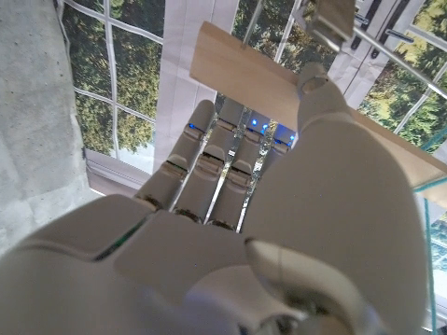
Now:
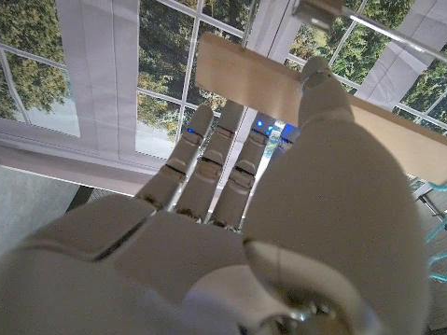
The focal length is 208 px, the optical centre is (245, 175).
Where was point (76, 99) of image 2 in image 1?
[156, 145]
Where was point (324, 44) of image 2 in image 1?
[387, 116]
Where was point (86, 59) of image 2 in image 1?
[171, 116]
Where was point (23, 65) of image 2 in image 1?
[126, 118]
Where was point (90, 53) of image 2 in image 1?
[174, 112]
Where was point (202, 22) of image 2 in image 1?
hidden
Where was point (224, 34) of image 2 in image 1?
hidden
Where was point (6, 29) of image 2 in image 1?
[122, 93]
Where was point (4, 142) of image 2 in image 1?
[97, 171]
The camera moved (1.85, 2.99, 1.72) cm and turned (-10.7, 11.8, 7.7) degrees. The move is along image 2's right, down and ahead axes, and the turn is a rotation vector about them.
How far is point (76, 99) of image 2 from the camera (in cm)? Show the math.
Same point in image 1: (156, 145)
Lens distortion: small, but non-square pixels can throw off triangulation
Depth ≈ 54.3 cm
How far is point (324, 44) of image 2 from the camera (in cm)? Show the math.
Same point in image 1: (387, 116)
Lens distortion: small, but non-square pixels can throw off triangulation
Depth ≈ 49.7 cm
